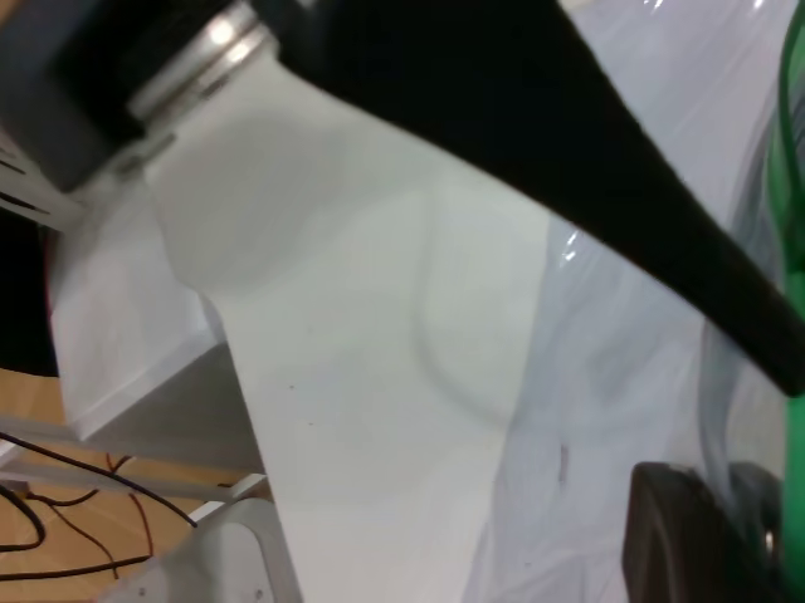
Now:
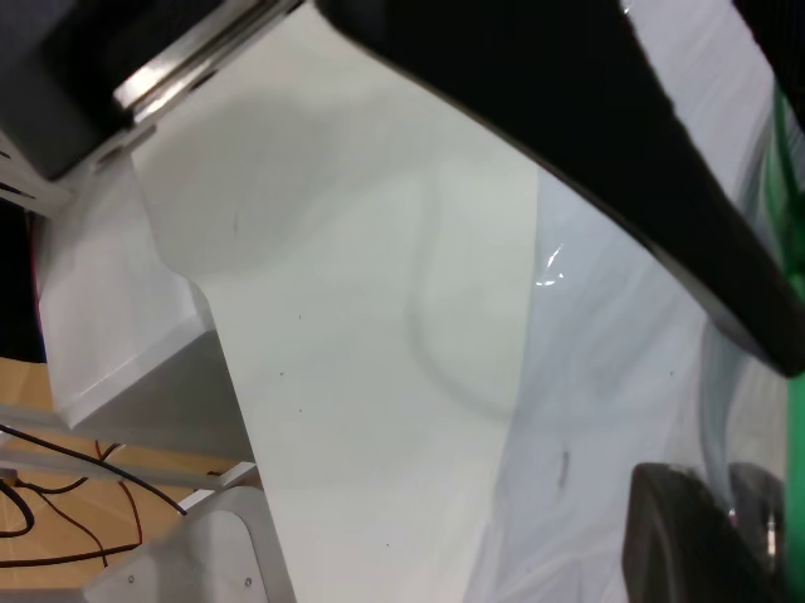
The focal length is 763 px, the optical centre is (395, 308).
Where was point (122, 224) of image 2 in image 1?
[134, 237]
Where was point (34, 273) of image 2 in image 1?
[47, 286]
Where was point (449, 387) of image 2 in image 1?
[458, 398]
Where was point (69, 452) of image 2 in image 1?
[81, 465]
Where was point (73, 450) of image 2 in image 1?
[85, 462]
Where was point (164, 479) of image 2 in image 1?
[174, 491]
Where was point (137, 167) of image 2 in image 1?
[149, 182]
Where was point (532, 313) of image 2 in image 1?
[539, 324]
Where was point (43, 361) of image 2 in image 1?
[55, 374]
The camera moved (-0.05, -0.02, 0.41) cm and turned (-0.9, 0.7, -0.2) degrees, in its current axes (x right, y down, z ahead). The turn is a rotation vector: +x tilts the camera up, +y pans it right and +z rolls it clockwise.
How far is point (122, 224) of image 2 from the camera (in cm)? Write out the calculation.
In image 1: (134, 237)
Lens distortion: small
With the camera's turn undone = (134, 237) rotated by (0.9, -0.7, 0.2) degrees = (123, 224)
Shift in x = 123 − 122 = 1 px, too small to triangulate
Estimated depth ≈ 106.9 cm
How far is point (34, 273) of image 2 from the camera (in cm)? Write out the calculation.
In image 1: (47, 286)
Lens distortion: small
With the camera's turn undone = (47, 286) rotated by (0.9, -0.7, 0.2) degrees = (36, 273)
Shift in x = 36 − 34 = 2 px, too small to triangulate
Estimated depth ≈ 114.9 cm
